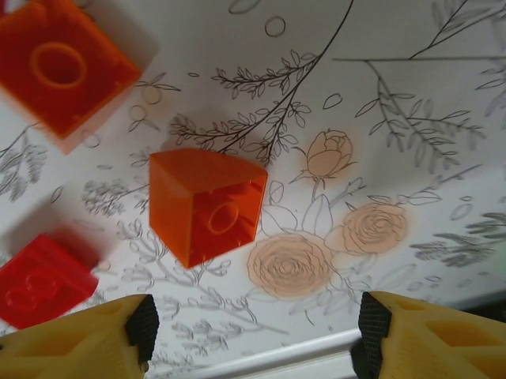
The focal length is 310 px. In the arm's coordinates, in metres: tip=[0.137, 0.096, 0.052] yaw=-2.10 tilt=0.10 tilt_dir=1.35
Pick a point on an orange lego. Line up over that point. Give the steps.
Orange lego: pixel (206, 193)
Spot straight below the gripper: (267, 226)
Gap right in the picture ≈ -0.018 m
Gap up in the picture ≈ 0.030 m
Picture right, in the arm's axes = (cos(yaw), sin(yaw)) = (cos(-2.10), sin(-2.10)) = (-0.505, -0.863)
Picture up, in the arm's axes = (-sin(yaw), cos(yaw)) = (0.863, -0.505)
Move = gap right · picture right + gap up · picture up = -0.018 · (-0.505, -0.863) + 0.030 · (0.863, -0.505) = (0.035, 0.000) m
Target = tip + move = (0.137, 0.096) + (0.035, 0.000) = (0.172, 0.096) m
Distance to move = √(0.035² + 0.000²) = 0.035 m
Lined up already (within 0.02 m)? 0.035 ≥ 0.02, so no
